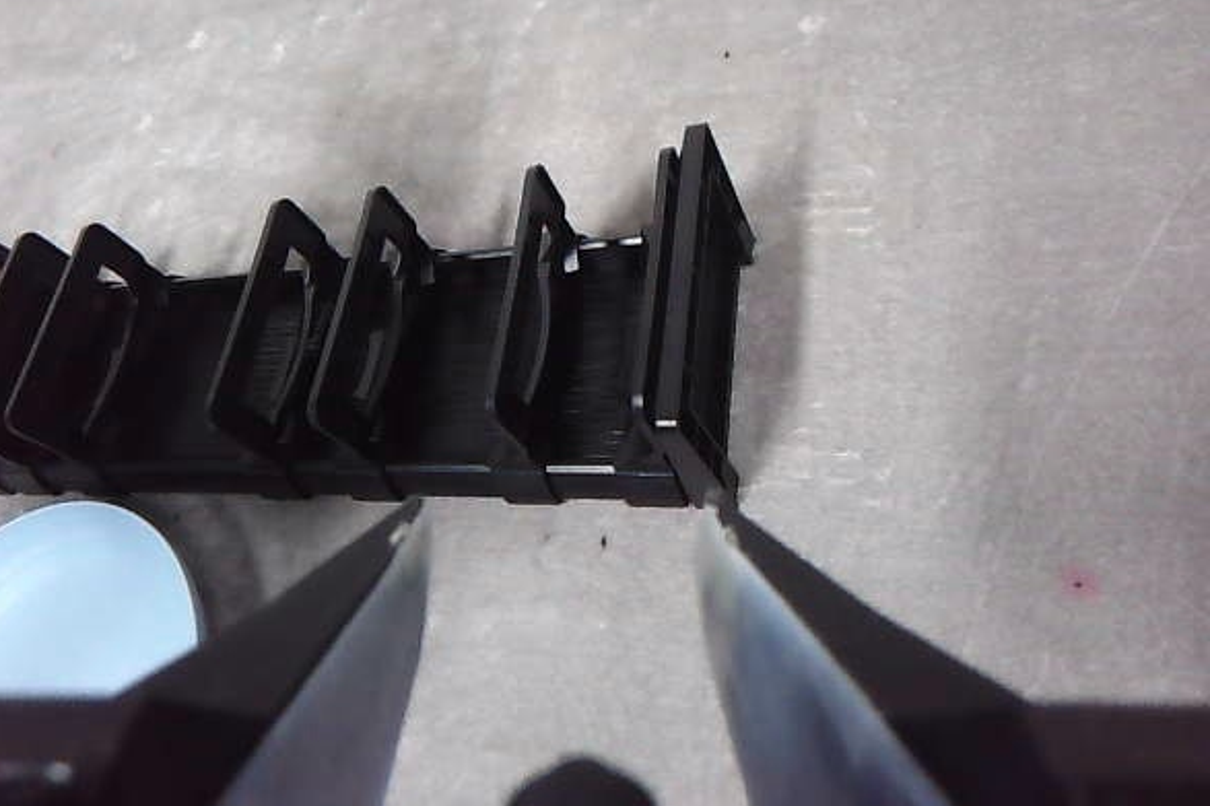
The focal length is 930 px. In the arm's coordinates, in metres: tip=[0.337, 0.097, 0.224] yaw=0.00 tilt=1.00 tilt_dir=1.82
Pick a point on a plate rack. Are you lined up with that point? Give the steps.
Plate rack: at (367, 347)
Spot straight below the gripper: (788, 767)
Error right in the picture ≈ -0.148 m
Error up in the picture ≈ 0.161 m
Picture right, in the arm's axes = (cos(yaw), sin(yaw)) = (cos(0.00), sin(0.00)) = (1.000, 0.000)
Picture up, in the arm's axes = (-sin(yaw), cos(yaw)) = (0.000, 1.000)
Move = error right × picture right + error up × picture up = -0.148 × (1.000, 0.000) + 0.161 × (0.000, 1.000) = (-0.148, 0.161) m
Target = tip + move = (0.337, 0.097) + (-0.148, 0.161) = (0.189, 0.258) m
Distance to move = √((-0.148)² + 0.161²) = 0.219 m
Lined up (within 0.02 m)? 0.219 ≥ 0.02, so no
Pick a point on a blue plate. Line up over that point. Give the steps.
Blue plate: at (46, 602)
Spot straight below the gripper: (788, 767)
Error right in the picture ≈ -0.342 m
Error up in the picture ≈ 0.088 m
Picture right, in the arm's axes = (cos(yaw), sin(yaw)) = (cos(0.00), sin(0.00)) = (1.000, 0.000)
Picture up, in the arm's axes = (-sin(yaw), cos(yaw)) = (0.000, 1.000)
Move = error right × picture right + error up × picture up = -0.342 × (1.000, 0.000) + 0.088 × (0.000, 1.000) = (-0.342, 0.088) m
Target = tip + move = (0.337, 0.097) + (-0.342, 0.088) = (-0.005, 0.185) m
Distance to move = √((-0.342)² + 0.088²) = 0.353 m
Lined up before the move (within 0.02 m)? 0.353 ≥ 0.02, so no
